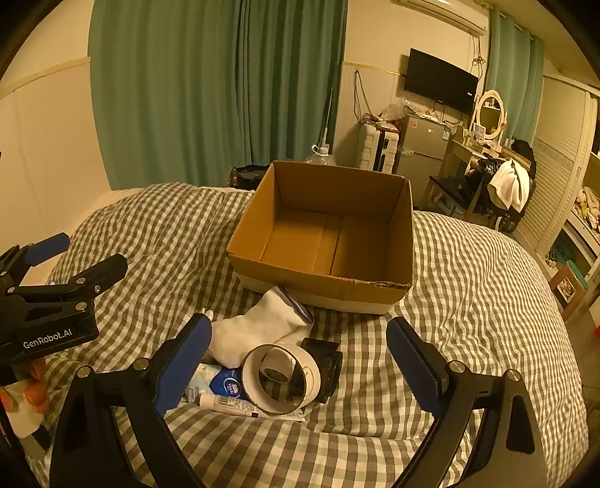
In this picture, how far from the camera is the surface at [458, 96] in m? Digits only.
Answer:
1.39
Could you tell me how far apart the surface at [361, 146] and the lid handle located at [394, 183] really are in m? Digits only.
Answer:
no lid handle visible
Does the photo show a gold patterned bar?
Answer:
no
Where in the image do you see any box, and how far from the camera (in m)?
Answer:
[325, 232], 0.40 metres
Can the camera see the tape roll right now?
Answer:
yes
